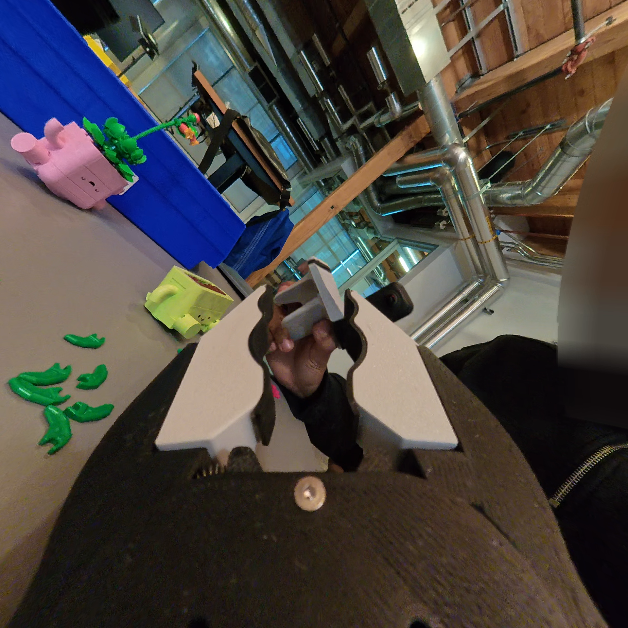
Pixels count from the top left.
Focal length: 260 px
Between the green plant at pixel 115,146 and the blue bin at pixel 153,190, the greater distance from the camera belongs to the blue bin.
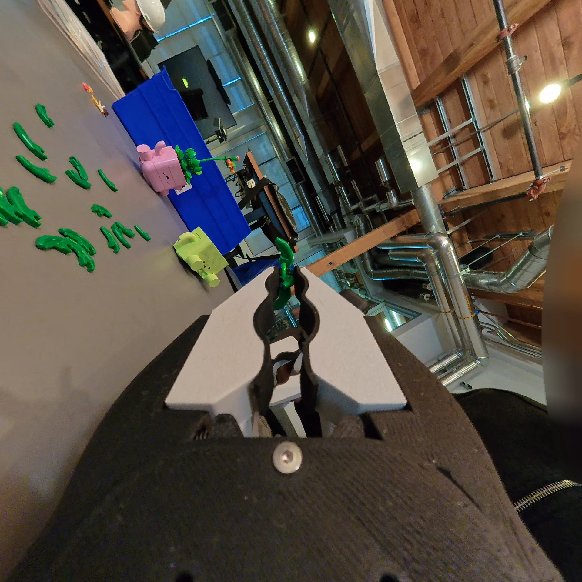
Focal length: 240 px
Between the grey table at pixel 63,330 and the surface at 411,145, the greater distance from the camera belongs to the surface at 411,145.
